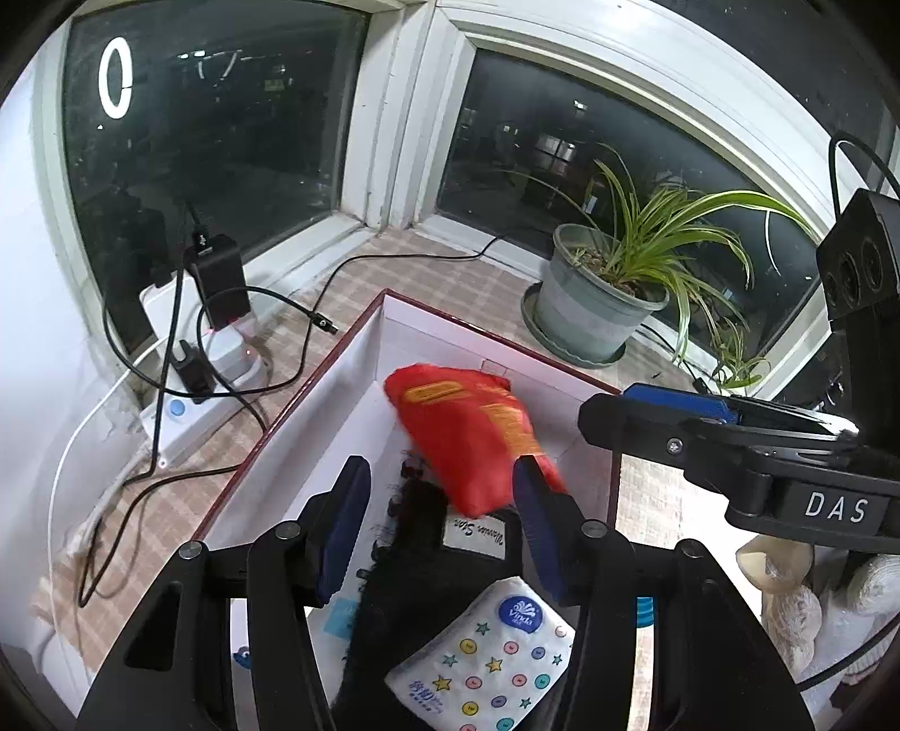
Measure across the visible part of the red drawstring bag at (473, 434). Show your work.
Real size: about 6.5 cm
Edges: (423, 461), (525, 407)
Size in pixels = sqrt((525 - 423)^2 + (461 - 407)^2) = 115 px
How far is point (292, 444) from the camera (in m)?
0.185
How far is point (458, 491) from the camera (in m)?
0.161
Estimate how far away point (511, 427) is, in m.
0.178
